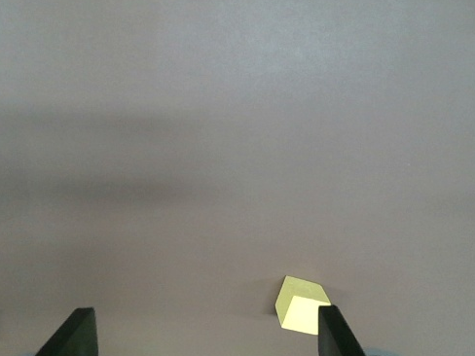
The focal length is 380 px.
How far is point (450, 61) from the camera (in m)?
0.542
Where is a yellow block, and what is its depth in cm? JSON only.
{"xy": [301, 300], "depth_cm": 56.8}
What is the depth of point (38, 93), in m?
0.522
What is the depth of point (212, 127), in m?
0.548
